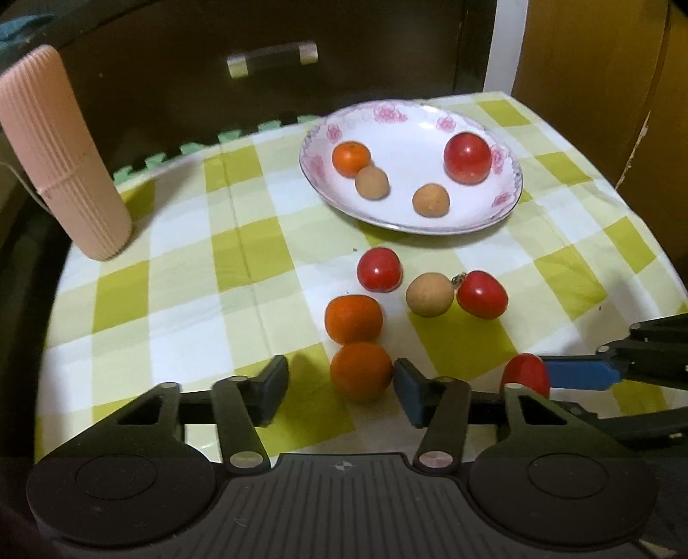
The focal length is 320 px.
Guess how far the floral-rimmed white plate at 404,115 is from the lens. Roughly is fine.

290 mm.

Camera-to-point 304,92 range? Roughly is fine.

311 mm.

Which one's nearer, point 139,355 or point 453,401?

Point 453,401.

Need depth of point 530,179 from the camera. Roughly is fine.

271 mm.

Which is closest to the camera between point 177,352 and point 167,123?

Point 177,352.

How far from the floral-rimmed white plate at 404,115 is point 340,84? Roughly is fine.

91 mm.

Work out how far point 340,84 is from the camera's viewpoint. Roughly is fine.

314 mm.

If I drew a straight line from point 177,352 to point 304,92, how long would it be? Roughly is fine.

298 mm.

